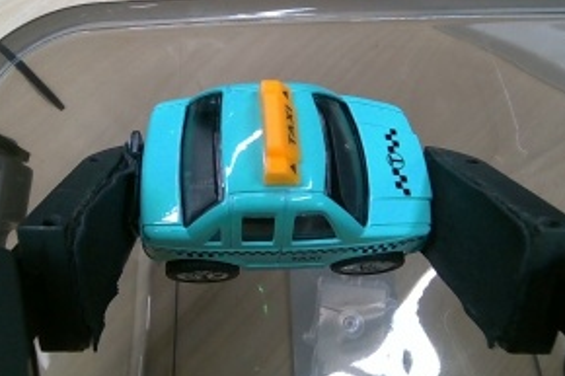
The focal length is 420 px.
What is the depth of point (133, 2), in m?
0.109
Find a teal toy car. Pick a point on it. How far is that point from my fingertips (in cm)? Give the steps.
Where the fingertips would meet: pixel (282, 178), depth ~ 11.2 cm
Teal toy car: pixel (285, 184), depth ~ 8.0 cm
Forward = object depth - fingertip depth = 8.0 - 11.2 = -3.2 cm
Right of the fingertips ~ -0.2 cm
Down from the fingertips ~ -0.1 cm
Straight-line distance = sqrt(forward**2 + right**2 + down**2) = sqrt((-3.2)**2 + (-0.2)**2 + (-0.1)**2) = 3.2 cm
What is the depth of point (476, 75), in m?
0.244
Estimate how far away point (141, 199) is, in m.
0.086
